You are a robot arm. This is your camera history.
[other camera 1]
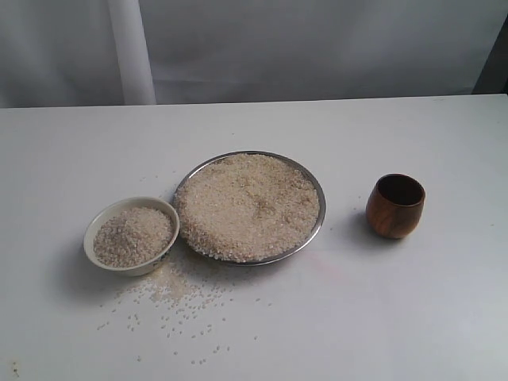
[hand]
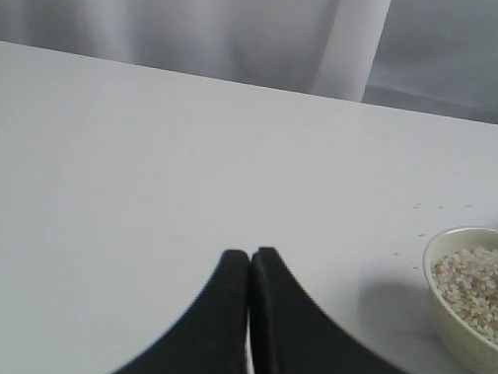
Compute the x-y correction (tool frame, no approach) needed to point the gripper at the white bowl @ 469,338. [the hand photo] I'd say 127 millimeters to the right and 116 millimeters down.
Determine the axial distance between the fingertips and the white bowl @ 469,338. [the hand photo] Around 130 millimeters to go.
